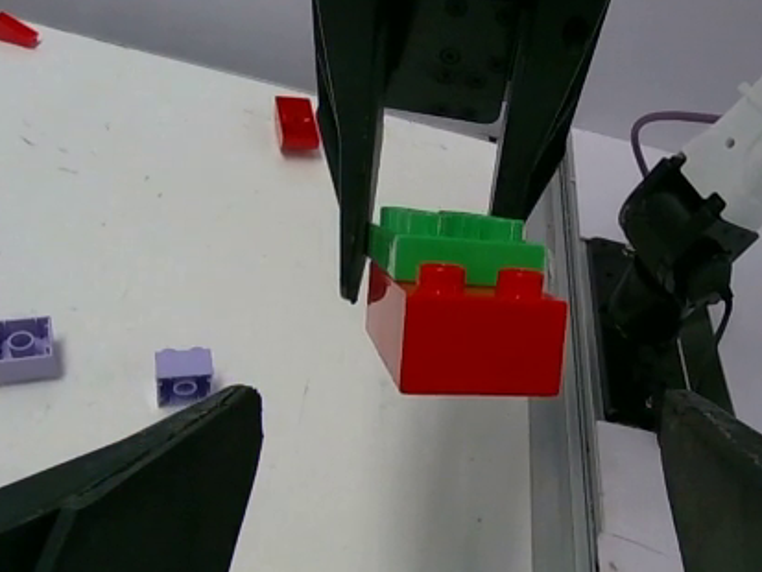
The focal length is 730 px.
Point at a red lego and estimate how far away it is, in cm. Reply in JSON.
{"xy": [449, 338], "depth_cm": 13.4}
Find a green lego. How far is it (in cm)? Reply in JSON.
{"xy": [408, 251], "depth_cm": 14.6}
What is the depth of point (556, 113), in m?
0.195
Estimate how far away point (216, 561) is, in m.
0.126
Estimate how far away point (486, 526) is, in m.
0.451
